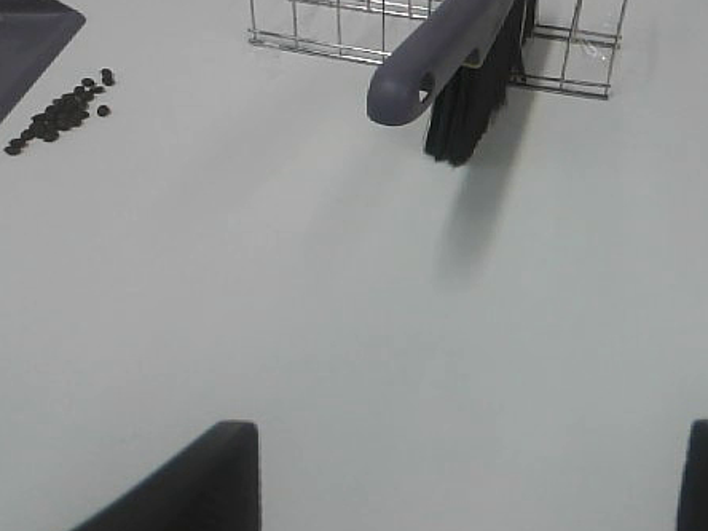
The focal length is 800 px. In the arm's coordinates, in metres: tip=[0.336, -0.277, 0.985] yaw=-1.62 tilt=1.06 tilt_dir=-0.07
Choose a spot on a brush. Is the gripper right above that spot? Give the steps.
Brush: at (456, 48)
Spot straight below the gripper: below the picture
Gap right in the picture ≈ 0.006 m
Gap up in the picture ≈ 0.331 m
Picture right, in the arm's axes = (cos(yaw), sin(yaw)) = (cos(-1.62), sin(-1.62)) = (-0.049, -0.999)
Picture up, in the arm's axes = (-sin(yaw), cos(yaw)) = (0.999, -0.049)
Move = gap right · picture right + gap up · picture up = 0.006 · (-0.049, -0.999) + 0.331 · (0.999, -0.049) = (0.330, -0.022) m
Goal = tip + move = (0.336, -0.277) + (0.330, -0.022) = (0.666, -0.299) m
Distance to move = √(0.330² + (-0.022)²) = 0.331 m
Lined up (within 0.02 m)? 0.331 ≥ 0.02, so no
